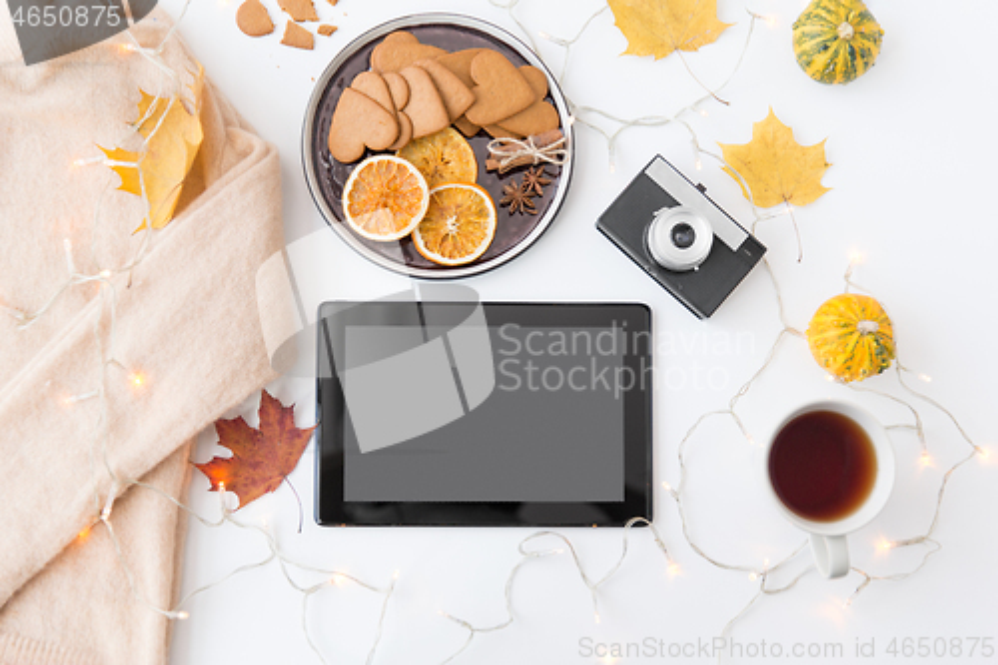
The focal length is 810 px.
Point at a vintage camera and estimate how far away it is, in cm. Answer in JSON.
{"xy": [681, 236], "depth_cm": 60.0}
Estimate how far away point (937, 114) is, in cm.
65.3
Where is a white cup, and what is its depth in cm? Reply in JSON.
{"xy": [861, 516], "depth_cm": 57.0}
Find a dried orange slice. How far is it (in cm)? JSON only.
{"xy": [386, 198], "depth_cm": 59.5}
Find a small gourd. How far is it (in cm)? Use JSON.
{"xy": [851, 338], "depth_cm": 59.2}
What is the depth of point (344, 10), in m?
0.636
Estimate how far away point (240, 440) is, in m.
0.612
